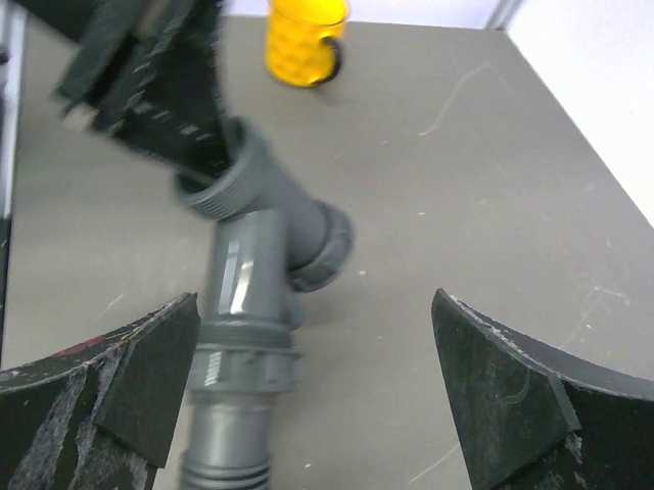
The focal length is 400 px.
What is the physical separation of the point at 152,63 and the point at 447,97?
473 mm

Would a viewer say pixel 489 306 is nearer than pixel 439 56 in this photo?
Yes

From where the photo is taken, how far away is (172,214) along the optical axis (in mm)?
363

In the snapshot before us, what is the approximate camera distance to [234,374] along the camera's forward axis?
0.19m

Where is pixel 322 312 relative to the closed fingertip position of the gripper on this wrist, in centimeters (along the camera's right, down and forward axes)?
(0.0, 3.6, 20.1)

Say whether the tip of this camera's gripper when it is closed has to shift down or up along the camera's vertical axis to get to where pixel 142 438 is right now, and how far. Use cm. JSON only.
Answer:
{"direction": "down", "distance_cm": 2.8}

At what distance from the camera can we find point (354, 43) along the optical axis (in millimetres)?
568

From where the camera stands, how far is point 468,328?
11.5 centimetres

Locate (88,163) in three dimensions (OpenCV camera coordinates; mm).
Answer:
(-222, -79, 369)

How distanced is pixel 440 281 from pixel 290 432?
20.1 cm

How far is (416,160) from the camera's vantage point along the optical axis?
47.4 centimetres

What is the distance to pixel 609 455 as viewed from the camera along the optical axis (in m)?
0.06

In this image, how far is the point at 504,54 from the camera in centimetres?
65.6

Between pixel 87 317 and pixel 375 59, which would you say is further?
pixel 375 59

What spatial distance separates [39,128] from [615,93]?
2.378ft

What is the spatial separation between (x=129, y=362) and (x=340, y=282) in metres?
0.28

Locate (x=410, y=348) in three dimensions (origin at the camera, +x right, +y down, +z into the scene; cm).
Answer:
(7.3, 8.8, 35.1)

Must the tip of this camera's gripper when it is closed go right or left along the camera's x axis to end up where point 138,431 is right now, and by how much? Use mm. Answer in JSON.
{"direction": "left", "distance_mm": 43}

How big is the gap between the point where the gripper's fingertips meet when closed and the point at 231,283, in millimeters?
73

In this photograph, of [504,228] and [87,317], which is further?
[504,228]

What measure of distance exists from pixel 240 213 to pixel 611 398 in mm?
178

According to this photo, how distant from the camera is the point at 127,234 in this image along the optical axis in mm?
344

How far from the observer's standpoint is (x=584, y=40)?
602mm

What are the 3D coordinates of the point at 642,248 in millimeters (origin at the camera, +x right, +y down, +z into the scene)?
(393, 0, 493)

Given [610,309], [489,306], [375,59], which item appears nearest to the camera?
[489,306]

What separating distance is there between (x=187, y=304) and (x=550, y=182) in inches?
20.41

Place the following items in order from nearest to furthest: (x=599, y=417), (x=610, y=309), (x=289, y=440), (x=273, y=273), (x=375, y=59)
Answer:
1. (x=599, y=417)
2. (x=273, y=273)
3. (x=289, y=440)
4. (x=610, y=309)
5. (x=375, y=59)
